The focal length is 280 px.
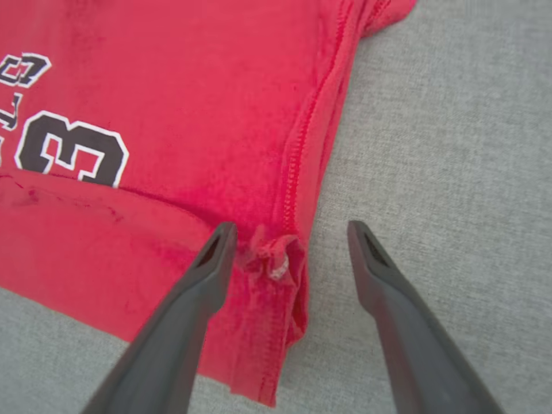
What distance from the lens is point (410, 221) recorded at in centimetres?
13.1

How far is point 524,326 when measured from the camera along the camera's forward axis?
11.7cm

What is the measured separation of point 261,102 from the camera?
0.15m

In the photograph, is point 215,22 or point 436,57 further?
point 215,22

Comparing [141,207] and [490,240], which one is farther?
[141,207]

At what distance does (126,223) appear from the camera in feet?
0.51

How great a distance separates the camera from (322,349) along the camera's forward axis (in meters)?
0.13

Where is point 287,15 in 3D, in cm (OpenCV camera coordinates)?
(0.7, -10.8, 15.8)

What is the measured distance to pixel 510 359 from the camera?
4.59 inches

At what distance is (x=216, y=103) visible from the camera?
15.9 centimetres

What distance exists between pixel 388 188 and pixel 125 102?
0.524ft

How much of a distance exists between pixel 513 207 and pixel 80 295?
0.23 metres

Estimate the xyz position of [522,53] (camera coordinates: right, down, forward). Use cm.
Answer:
(12.2, -7.6, 13.3)

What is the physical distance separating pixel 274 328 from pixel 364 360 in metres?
0.04

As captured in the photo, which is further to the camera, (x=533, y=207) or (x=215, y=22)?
(x=215, y=22)

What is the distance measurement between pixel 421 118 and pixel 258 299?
117mm

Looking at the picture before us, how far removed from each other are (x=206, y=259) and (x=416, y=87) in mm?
130

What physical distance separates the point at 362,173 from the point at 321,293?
0.202ft

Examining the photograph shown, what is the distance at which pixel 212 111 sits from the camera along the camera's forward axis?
0.520 ft

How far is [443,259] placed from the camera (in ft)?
0.42

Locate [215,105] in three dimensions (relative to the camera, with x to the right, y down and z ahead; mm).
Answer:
(-34, -57, 159)
